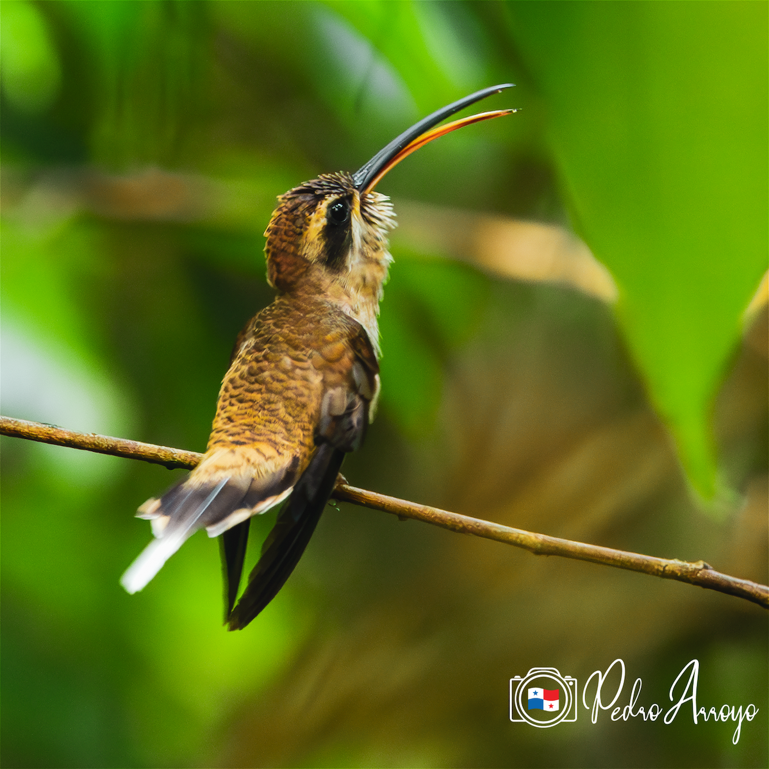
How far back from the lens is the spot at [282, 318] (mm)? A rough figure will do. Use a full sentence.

The depth of the spot at [282, 318] is 203 millimetres.

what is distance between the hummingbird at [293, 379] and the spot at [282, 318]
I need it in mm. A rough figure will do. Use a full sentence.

The hummingbird at [293, 379] and the spot at [282, 318] are 16 millimetres apart.

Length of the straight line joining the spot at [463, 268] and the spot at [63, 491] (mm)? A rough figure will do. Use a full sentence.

The actual distance between the spot at [463, 268] and the spot at [63, 491] is close to 135 millimetres.

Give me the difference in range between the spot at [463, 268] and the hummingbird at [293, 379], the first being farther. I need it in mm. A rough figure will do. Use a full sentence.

The depth gap between the hummingbird at [293, 379] and the farther spot at [463, 268] is 96 millimetres.

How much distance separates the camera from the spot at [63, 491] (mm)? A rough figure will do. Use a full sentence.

From the viewpoint of this photo, the spot at [63, 491] is 275 millimetres away.

